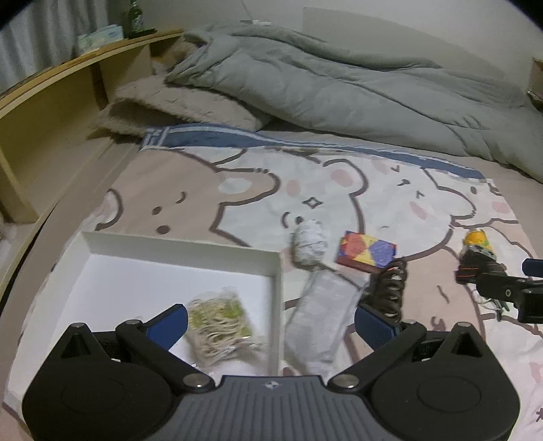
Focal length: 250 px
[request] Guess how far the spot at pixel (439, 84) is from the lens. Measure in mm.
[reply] 776mm.
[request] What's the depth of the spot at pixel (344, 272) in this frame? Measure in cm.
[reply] 35.8cm.
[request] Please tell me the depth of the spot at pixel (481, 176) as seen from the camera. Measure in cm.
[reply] 57.1cm.
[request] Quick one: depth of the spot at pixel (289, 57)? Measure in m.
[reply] 0.700m.
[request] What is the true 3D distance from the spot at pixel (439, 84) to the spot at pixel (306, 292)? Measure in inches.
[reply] 41.5in.
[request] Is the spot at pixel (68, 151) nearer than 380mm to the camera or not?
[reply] No.
